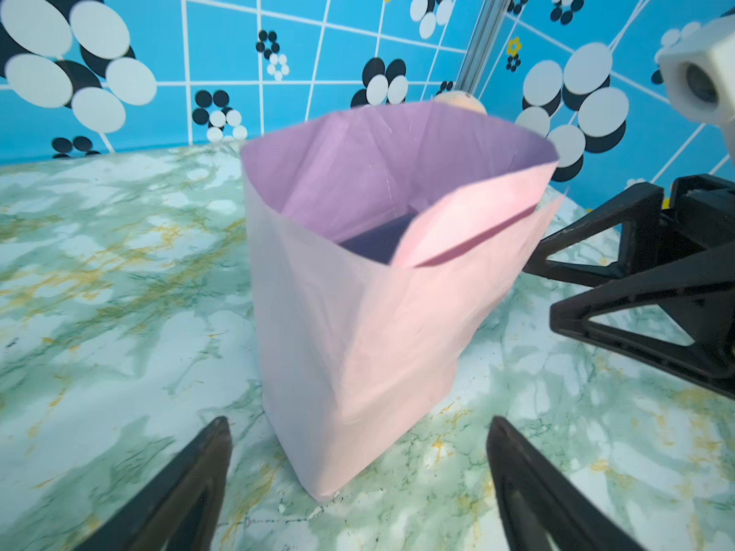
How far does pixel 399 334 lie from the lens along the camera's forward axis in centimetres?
10.8

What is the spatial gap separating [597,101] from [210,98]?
2.226 feet

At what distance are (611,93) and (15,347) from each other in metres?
0.85

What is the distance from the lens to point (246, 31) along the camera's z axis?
42.8 centimetres

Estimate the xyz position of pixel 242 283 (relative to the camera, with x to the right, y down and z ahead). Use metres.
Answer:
(-0.128, 0.006, 0.313)

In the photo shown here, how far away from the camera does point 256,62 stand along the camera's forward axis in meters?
0.46

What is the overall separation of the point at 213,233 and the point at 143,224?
0.248ft

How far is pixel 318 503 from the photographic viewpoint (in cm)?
21.7

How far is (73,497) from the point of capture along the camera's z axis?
0.625 feet

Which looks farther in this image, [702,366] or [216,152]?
[216,152]

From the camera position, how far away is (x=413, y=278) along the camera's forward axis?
91 mm

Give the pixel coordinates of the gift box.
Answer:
(374, 238)

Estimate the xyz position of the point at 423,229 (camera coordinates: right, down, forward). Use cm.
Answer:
(1.8, -1.4, 9.9)

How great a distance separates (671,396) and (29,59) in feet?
2.60

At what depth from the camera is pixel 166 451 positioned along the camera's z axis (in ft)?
0.70

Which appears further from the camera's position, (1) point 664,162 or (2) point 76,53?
(1) point 664,162

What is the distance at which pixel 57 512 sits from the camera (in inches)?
7.28

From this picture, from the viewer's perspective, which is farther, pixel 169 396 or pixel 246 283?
pixel 246 283
